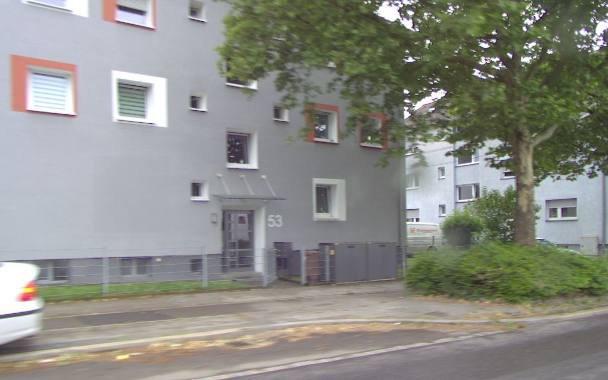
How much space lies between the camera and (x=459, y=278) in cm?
939

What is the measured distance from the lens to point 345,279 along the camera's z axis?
14.5 m

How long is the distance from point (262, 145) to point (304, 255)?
427cm

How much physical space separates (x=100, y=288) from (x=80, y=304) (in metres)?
1.44

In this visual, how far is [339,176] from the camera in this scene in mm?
18114

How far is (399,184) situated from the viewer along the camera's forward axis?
20021 mm

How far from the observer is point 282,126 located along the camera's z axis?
660 inches

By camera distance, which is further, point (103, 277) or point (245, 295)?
point (103, 277)

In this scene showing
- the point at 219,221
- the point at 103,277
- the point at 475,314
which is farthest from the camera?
the point at 219,221

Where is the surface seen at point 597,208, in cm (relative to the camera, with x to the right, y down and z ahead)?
(1530, 98, 2497)

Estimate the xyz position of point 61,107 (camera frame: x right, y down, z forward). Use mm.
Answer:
(-6987, -2293, 12794)

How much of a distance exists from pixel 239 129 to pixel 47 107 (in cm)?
610

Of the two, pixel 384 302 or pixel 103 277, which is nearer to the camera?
pixel 384 302

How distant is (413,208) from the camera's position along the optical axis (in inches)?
1422

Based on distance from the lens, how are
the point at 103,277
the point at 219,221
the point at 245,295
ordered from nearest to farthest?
the point at 245,295
the point at 103,277
the point at 219,221

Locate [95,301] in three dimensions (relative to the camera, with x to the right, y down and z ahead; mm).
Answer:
(-4573, 2339, 9486)

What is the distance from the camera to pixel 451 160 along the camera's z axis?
109ft

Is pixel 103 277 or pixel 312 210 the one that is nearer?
pixel 103 277

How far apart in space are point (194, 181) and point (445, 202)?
22614 mm

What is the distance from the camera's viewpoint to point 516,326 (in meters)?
7.08

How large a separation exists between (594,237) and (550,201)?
120 inches

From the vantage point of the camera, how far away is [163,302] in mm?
9600

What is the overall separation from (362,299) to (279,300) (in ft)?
6.00
